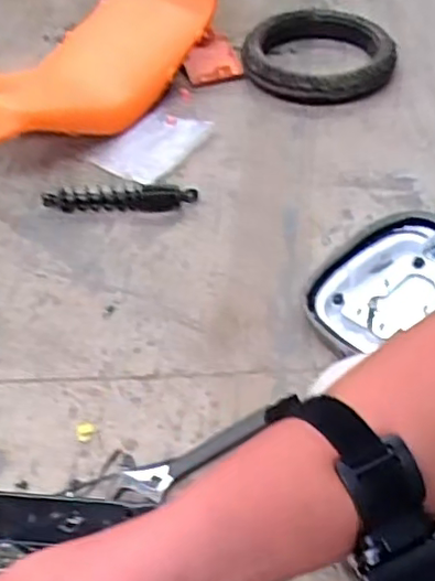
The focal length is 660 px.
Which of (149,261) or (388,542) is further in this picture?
(149,261)

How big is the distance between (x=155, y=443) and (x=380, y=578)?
68.3 centimetres

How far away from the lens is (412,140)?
144.3 centimetres

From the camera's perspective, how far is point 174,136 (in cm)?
146.3

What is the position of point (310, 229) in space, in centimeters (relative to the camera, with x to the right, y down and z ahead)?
(17.8, -11.0, 126.9)

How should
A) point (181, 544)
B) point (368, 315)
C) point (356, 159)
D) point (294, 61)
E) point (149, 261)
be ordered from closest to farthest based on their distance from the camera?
point (181, 544) → point (368, 315) → point (149, 261) → point (356, 159) → point (294, 61)

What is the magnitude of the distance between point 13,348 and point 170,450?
0.32 metres

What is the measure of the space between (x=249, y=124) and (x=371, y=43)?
38.6 centimetres

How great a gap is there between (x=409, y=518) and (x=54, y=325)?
90.0cm

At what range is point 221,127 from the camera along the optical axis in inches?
58.21

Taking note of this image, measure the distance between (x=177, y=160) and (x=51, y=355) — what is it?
0.52 m

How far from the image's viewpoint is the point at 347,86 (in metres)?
1.53

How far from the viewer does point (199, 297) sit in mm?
1145

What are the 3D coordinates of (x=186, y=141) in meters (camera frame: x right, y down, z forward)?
(-0.058, -0.299, 1.443)

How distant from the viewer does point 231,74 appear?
162.8 cm

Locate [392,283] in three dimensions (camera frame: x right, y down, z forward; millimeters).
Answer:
(296, -9, 1105)

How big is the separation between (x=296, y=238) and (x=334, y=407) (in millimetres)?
949

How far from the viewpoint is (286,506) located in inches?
11.24

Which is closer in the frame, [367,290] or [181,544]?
[181,544]

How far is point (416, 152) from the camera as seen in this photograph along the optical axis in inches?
55.70

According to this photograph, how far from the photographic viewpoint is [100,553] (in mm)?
264

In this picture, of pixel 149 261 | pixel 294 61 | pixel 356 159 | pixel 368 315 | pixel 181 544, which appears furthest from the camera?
pixel 294 61
